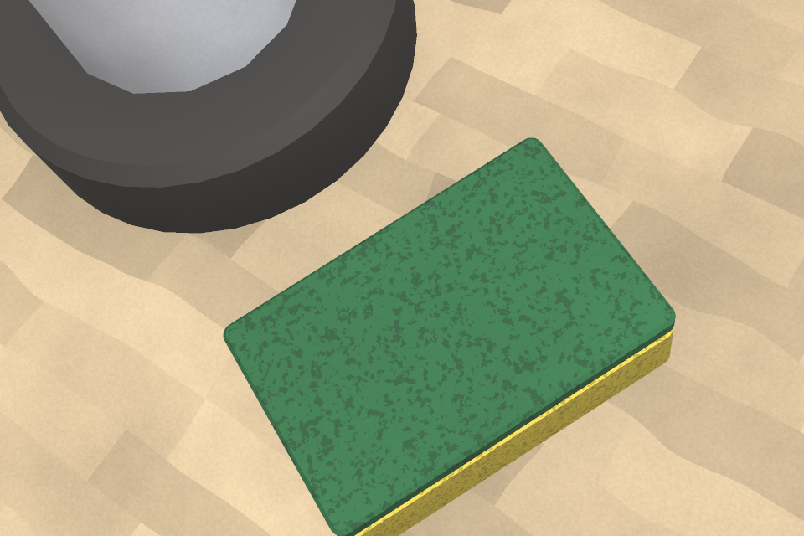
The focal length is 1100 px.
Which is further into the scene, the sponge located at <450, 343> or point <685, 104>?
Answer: Point <685, 104>, it's more distant.
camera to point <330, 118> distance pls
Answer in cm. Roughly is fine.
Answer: That's 27 cm.
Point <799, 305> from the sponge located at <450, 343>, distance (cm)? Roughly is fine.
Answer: That's roughly 9 cm.
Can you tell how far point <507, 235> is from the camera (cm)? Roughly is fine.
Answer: The camera is 25 cm from point <507, 235>.
